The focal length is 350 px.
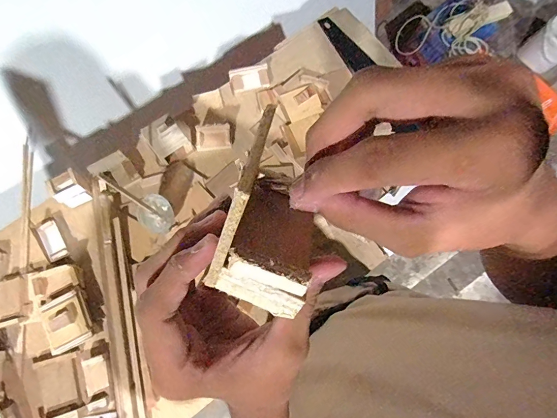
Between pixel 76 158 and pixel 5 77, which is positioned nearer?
pixel 5 77

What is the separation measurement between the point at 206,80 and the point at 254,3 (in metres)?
0.304

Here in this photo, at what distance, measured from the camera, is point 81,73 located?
3.444 feet

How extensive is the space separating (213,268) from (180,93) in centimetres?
119.7

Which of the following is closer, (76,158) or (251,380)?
(251,380)

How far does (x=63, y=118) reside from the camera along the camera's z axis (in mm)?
1095

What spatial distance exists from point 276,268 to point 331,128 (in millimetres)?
69

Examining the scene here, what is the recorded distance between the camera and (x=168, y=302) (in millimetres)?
165

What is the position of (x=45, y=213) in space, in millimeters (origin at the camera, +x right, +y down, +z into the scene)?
(-491, 10, 704)

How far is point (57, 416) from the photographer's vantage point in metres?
0.606

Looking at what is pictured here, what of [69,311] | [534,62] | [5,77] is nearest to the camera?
[69,311]

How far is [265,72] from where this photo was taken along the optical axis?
0.799 meters

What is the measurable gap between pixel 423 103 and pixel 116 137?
4.113 ft

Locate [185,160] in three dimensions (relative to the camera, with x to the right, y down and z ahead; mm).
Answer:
(-205, -106, 758)

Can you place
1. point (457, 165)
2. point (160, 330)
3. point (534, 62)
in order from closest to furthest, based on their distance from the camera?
point (457, 165)
point (160, 330)
point (534, 62)

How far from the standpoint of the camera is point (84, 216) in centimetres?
71.6

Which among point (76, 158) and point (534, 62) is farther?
point (534, 62)

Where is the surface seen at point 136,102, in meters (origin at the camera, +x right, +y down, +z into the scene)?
(-0.491, -0.367, 1.184)

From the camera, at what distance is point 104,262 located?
0.668 meters

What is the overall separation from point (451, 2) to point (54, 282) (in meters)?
1.718

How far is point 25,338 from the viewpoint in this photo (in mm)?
636

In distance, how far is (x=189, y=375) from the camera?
17.7cm

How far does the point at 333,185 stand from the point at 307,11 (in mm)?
1353
